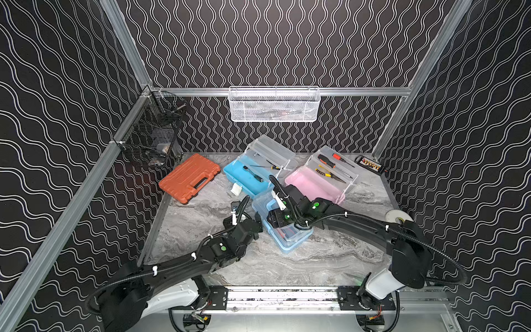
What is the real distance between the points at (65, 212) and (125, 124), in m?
0.375
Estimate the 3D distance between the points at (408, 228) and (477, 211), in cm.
38.2
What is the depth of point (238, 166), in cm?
112.0
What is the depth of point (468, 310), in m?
0.670
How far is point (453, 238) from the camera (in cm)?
72.8
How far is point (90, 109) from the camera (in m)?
0.630
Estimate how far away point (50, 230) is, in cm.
51.4
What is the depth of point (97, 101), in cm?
65.9
